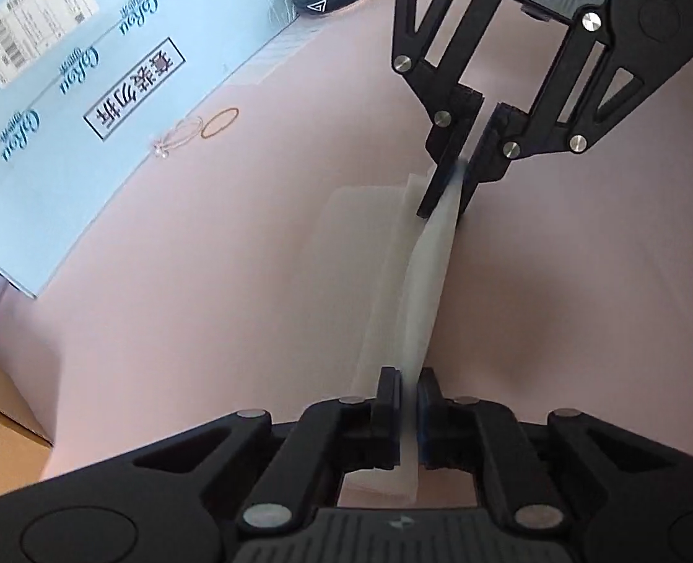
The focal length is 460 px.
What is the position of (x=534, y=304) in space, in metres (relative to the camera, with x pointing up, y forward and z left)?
(-0.009, 0.170, -0.072)

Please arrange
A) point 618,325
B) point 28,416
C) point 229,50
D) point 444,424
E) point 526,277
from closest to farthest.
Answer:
point 444,424, point 618,325, point 526,277, point 28,416, point 229,50

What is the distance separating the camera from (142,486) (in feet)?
0.217

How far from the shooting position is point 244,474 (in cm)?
8.1

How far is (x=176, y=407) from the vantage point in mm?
223

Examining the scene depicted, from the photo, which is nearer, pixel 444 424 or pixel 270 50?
pixel 444 424

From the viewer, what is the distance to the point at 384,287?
8.18 inches

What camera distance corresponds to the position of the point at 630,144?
0.630ft

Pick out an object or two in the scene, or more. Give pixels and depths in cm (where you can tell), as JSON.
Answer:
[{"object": "rubber band", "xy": [220, 122]}, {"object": "pink table", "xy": [183, 264], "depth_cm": 29.7}, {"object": "translucent white shopping bag", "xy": [432, 264], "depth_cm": 18.3}]

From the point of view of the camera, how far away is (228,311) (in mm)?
248

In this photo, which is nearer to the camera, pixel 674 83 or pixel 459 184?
pixel 459 184

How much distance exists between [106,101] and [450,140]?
40.6cm

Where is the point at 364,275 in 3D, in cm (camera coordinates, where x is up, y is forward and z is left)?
(0.3, 21.8, -0.8)

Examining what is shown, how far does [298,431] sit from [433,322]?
8.9 cm

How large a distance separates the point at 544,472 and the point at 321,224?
203mm

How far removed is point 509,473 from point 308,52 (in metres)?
0.460

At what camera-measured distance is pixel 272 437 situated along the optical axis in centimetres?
9.8

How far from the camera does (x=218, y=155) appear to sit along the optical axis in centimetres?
37.5
